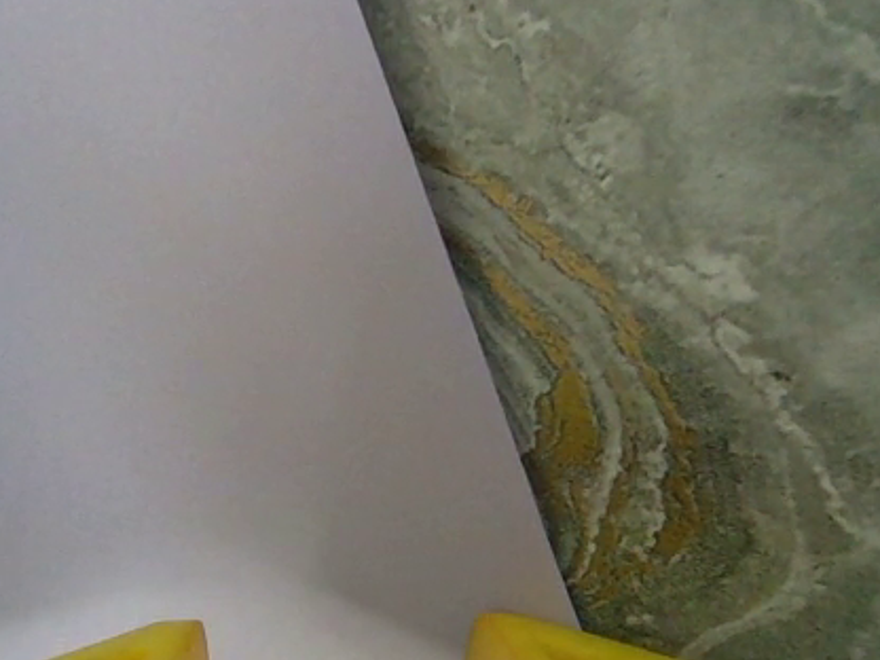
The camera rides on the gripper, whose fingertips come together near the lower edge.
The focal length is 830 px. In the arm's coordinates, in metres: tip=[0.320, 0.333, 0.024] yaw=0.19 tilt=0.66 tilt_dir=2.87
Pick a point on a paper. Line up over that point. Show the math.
Paper: at (185, 379)
Spot straight below the gripper: (383, 629)
Offset right in the image ≈ -0.029 m
Offset up in the image ≈ 0.028 m
Image right, in the arm's axes = (cos(yaw), sin(yaw)) = (cos(0.19), sin(0.19)) = (0.982, 0.189)
Image up, in the arm's axes = (-sin(yaw), cos(yaw)) = (-0.189, 0.982)
Move = offset right · image right + offset up · image up = -0.029 · (0.982, 0.189) + 0.028 · (-0.189, 0.982) = (-0.034, 0.022) m
Target = tip + move = (0.320, 0.333) + (-0.034, 0.022) = (0.286, 0.355) m
Length of the move = √((-0.034)² + 0.022²) = 0.040 m
Lined up already (within 0.02 m)? 0.040 ≥ 0.02, so no
